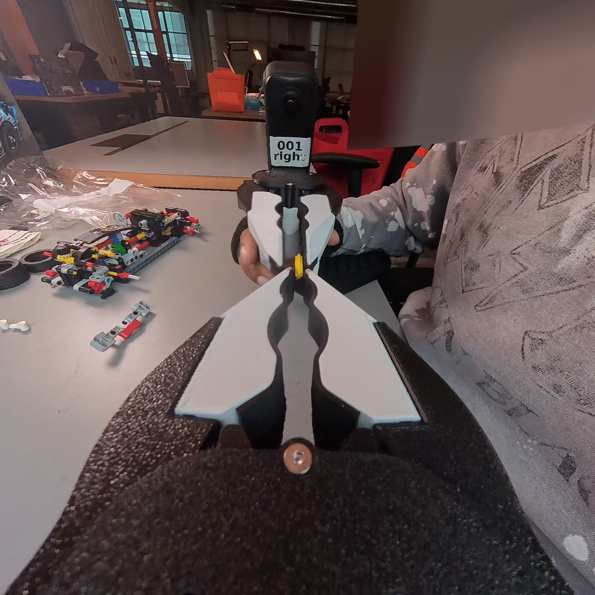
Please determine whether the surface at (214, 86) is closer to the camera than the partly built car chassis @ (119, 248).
nope

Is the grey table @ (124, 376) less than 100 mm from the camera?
nope

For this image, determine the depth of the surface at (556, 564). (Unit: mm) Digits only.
155

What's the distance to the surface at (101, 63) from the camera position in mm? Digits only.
3408

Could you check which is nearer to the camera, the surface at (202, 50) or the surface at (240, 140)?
surface at (240, 140)

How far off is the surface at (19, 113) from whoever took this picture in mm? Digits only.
481

